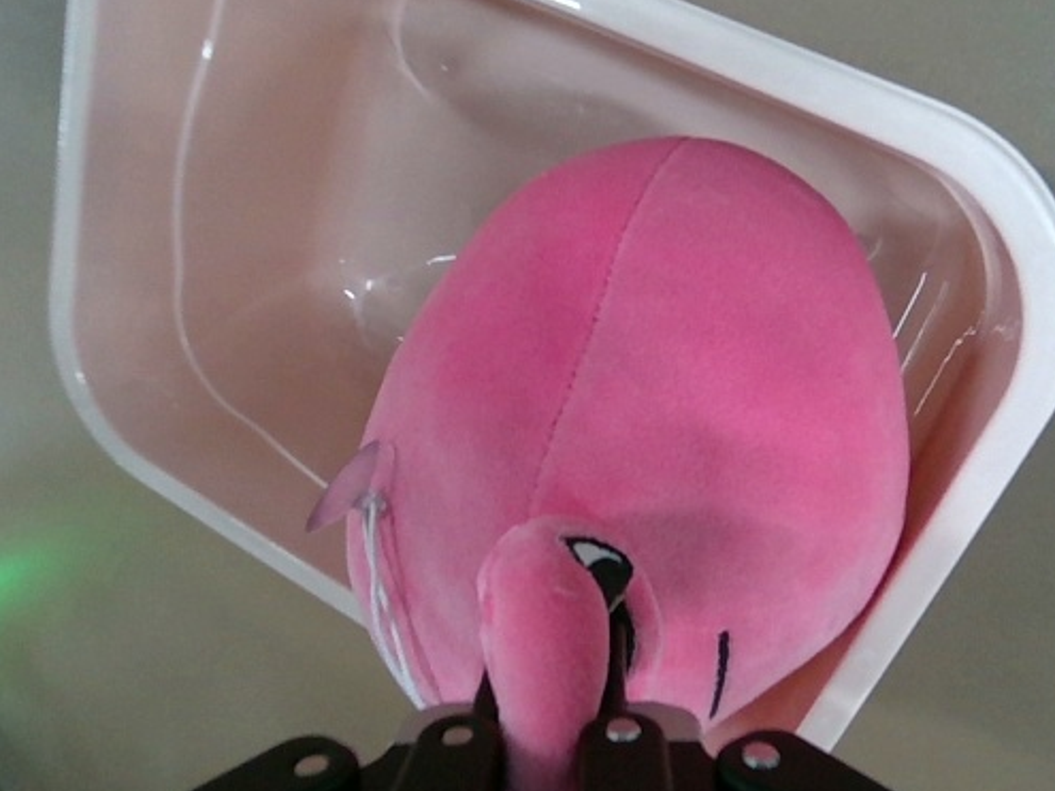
Of the pair the box at (322,69) and the toy at (640,406), the one farther out is the box.
The real-world width of the toy at (640,406) is close to 142 millimetres.
